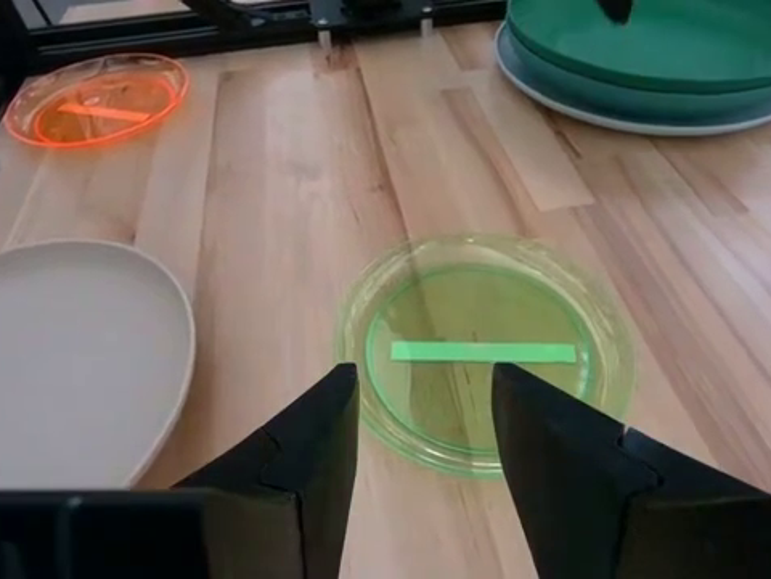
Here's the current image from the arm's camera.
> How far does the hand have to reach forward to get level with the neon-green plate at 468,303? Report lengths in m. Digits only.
0.184
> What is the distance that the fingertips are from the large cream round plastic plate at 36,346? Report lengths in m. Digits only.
0.277
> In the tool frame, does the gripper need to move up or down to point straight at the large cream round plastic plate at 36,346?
down
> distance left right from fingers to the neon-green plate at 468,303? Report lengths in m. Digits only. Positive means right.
0.037
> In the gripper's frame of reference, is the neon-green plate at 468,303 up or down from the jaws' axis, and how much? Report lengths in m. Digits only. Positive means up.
-0.055
